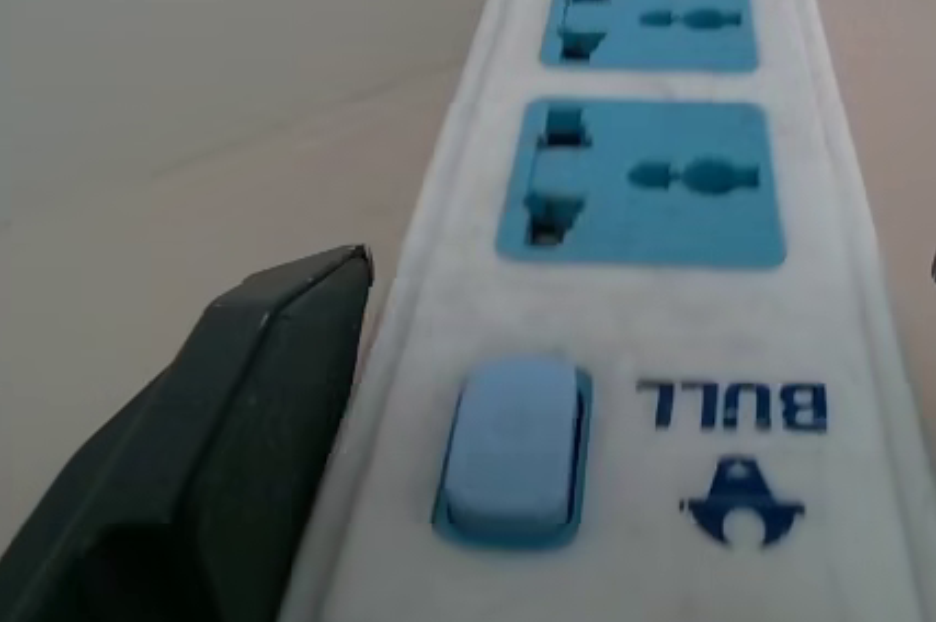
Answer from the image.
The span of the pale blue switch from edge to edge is 1.1cm.
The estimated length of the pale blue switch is 1.7cm.
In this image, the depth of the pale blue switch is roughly 7.0cm.
